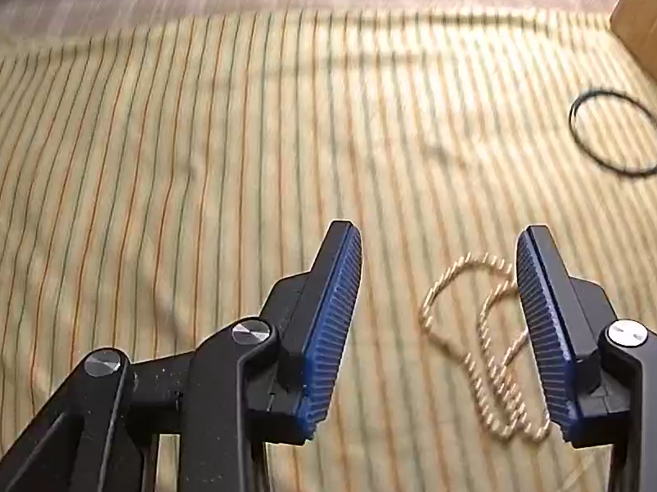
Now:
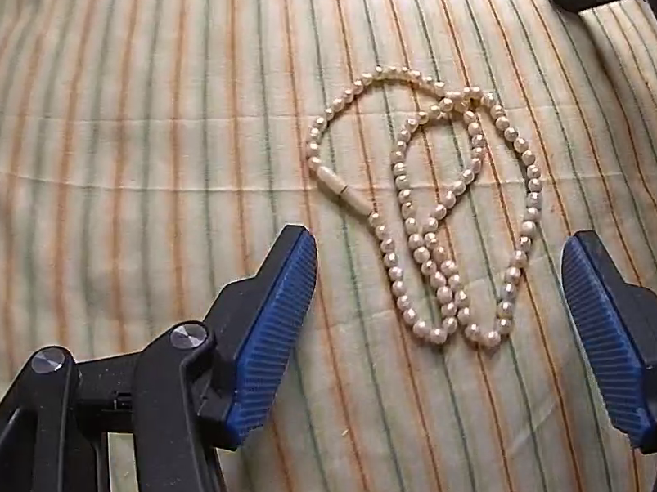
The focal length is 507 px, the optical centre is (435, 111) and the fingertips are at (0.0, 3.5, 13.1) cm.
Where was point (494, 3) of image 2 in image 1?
[545, 203]
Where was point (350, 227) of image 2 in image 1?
[451, 366]
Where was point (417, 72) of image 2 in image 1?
[494, 259]
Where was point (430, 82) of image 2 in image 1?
[503, 265]
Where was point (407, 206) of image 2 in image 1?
[488, 351]
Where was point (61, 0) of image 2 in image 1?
[213, 178]
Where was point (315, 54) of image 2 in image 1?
[422, 244]
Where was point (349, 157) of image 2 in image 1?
[449, 320]
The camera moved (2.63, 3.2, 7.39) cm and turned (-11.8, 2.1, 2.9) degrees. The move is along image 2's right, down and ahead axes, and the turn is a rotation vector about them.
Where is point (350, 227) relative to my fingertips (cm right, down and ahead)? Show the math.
Same point in image 1: (451, 366)
Lens distortion: large, but it mostly cancels out here
Without the rotation = (451, 366) rotated by (11.8, -2.1, -2.9) degrees = (441, 245)
Shift in x = 441 - 350 = 91 px
Pixels from centre = 441 - 435 = 6 px
Depth = (focal length · move right - pixels from centre · move ahead) / shift = (507 · 2.63 - 6 · 7.39) / 91 = (1333.41 - 44.34) / 91 = 1289.07 / 91 = 14.2 cm
Right of the camera ≈ -2.4 cm
Down from the camera ≈ 3.4 cm
From the fingertips = (right, down, depth) - fingertips = (-2.4, 3.4, 14.2) - (0.0, 3.5, 13.1) = (-2.4, -0.1, 1.1) cm
Would the fingertips close on that exact spot? maybe
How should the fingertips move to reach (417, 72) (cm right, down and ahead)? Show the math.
Same point in image 1: (494, 259)
Lens distortion: too large to triangulate
Depth ≈ 16.3 cm
Right of the camera = (x - centre x) · depth / focal length = (417 - 435) · 16.3 / 507 = -0.6 cm
Down from the camera = (y - centre y) · depth / focal length = (72 - 111) · 16.3 / 507 = -1.3 cm
From the fingertips = (right, down, depth) - fingertips = (-0.6, -1.3, 16.3) - (0.0, 3.5, 13.1) = (-0.6, -4.8, 3.2) cm
Would the fingertips close on that exact spot? no
